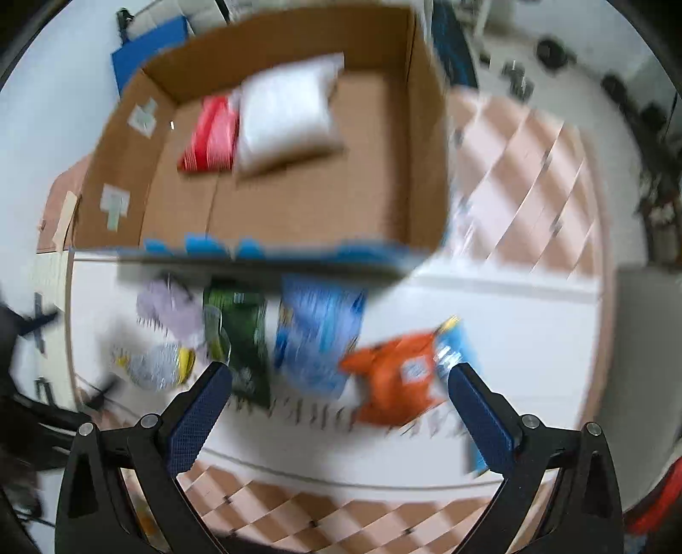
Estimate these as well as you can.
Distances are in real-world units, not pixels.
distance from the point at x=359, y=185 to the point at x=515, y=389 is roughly 24.3 cm
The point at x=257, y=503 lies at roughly 22.0 cm from the camera.
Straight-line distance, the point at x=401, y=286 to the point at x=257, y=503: 29.3 cm.
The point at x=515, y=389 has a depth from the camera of 19.2 cm.
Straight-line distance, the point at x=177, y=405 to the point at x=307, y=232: 18.8 cm.
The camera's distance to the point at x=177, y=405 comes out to 7.0 cm.
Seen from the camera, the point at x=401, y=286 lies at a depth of 21.2 cm.
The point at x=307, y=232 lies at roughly 23.3 cm from the camera.
